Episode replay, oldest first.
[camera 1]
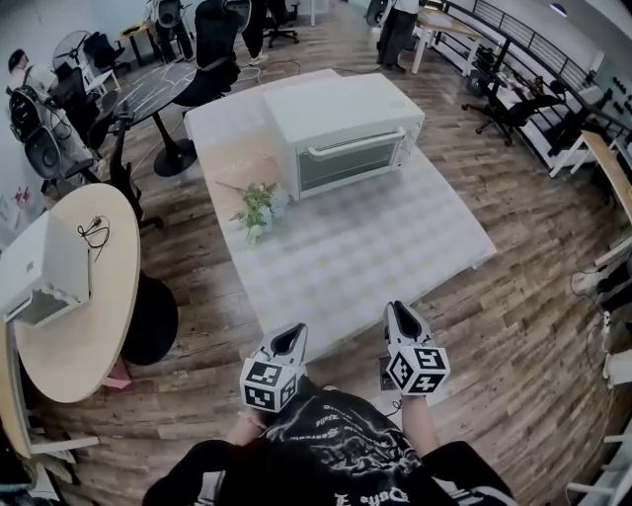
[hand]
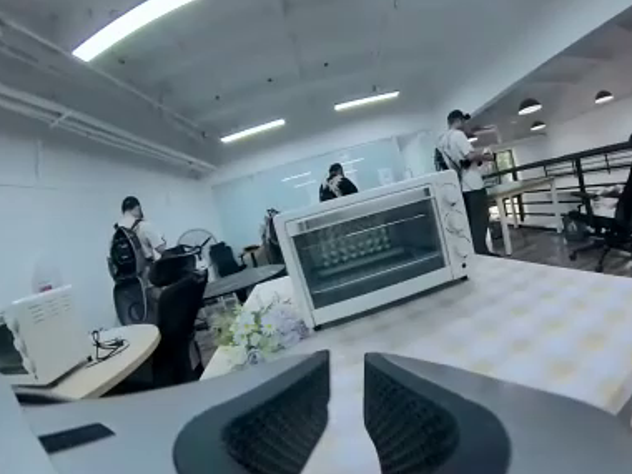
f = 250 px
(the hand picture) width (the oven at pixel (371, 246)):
26 cm.
